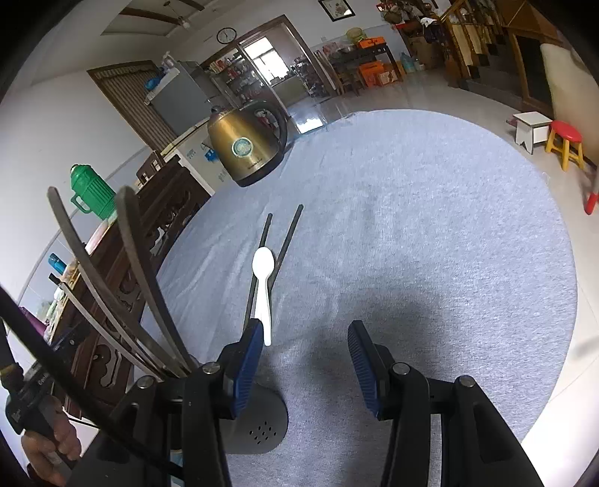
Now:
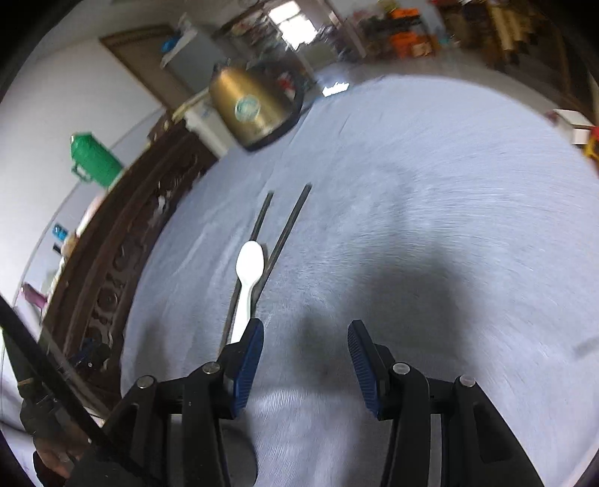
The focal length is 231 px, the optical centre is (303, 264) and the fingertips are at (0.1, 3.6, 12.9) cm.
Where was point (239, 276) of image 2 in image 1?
[254, 272]
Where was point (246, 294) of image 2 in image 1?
[263, 284]
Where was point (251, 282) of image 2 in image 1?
[265, 274]
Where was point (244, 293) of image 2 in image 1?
[261, 283]
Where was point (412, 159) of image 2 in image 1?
[383, 178]
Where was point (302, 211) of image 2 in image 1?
[298, 223]
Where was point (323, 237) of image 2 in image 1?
[317, 237]
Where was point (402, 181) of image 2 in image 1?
[373, 194]
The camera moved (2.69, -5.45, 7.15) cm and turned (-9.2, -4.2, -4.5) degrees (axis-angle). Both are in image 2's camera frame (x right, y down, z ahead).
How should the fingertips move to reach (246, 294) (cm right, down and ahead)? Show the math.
Match in image 1: (263, 284)
Lens distortion: small
With the camera's turn undone = (263, 284) rotated by (9.2, 4.2, 4.5) degrees = (280, 244)
Shift in y = 244 − 294 = -50 px
Pixels from centre = 244 − 264 = -20 px
Depth = (focal length × move down − pixels from centre × move ahead) ÷ shift = (231 × (-5.45) − (-20) × 7.15) ÷ (-50) = (-1258.95 − (-143)) ÷ (-50) = -1115.95 ÷ (-50) = 22.3 cm
Right of the camera ≈ -5.7 cm
Down from the camera ≈ 3.0 cm
Offset = (right, down, depth) − fingertips = (-5.7, 3.0, 22.3) − (0.1, 3.6, 12.9) = (-5.8, -0.6, 9.4) cm
If I closed now, would that point be between the fingertips? no
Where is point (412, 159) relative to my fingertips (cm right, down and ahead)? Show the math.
Match in image 1: (383, 178)
Lens distortion: too large to triangulate
Depth by eye ≈ 22.4 cm
Right of the camera ≈ 12.6 cm
Down from the camera ≈ -12.1 cm
Offset = (right, down, depth) − fingertips = (12.6, -12.1, 22.4) − (0.1, 3.6, 12.9) = (12.5, -15.7, 9.5) cm
If I closed now, would that point be between the fingertips? no
